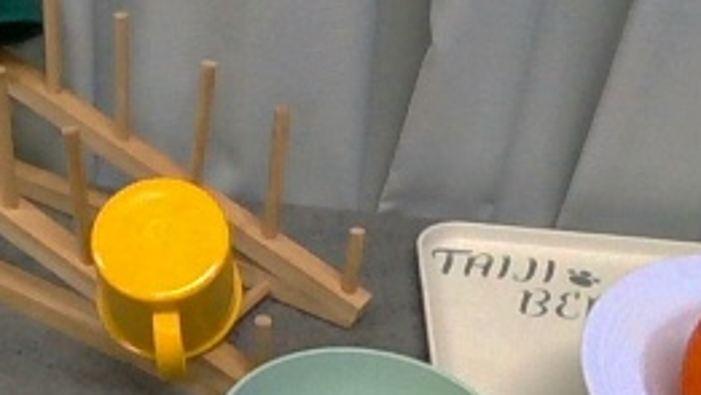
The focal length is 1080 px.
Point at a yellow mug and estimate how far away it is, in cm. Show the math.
Location: (162, 235)
Edge pixels: (156, 178), (178, 378)
Apparent span = √((178 − 156)² + (378 − 178)²) = 201 px
True span ≈ 9.8 cm
Distance from the camera = focal length × true span ÷ apparent span = 1080 × 9.8 ÷ 201 = 52.7 cm
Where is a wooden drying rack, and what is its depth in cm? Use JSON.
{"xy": [12, 208], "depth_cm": 60.5}
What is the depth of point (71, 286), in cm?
59.2
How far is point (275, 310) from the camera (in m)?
0.66
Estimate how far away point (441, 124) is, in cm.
71.7
